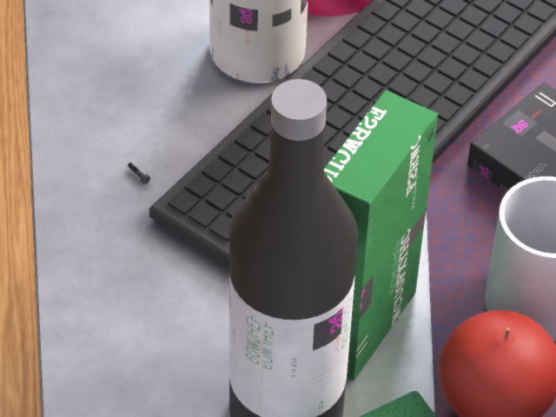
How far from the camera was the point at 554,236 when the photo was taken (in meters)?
1.312

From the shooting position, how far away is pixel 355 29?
146.4 cm

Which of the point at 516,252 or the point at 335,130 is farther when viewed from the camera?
the point at 335,130

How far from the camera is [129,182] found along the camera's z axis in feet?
4.548

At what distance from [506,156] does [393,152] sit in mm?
232

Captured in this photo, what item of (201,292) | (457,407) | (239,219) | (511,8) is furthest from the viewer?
(511,8)

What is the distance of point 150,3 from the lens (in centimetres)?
150.5

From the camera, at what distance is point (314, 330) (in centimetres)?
113.7

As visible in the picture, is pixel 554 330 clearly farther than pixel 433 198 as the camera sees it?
No

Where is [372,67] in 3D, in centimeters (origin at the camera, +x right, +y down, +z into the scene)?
(7.1, -10.7, 144.2)

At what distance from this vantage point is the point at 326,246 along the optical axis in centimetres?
109.2

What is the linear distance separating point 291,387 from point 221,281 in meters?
0.170

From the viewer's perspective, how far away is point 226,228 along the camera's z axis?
4.385ft

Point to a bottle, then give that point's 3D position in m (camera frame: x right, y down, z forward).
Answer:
(292, 273), at (0.008, 0.037, 1.094)

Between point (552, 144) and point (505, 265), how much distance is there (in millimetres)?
155

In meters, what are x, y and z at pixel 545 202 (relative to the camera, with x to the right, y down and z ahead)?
(0.181, -0.004, 1.287)

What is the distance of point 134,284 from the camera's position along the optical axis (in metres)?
1.327

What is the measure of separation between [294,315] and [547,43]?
1.480ft
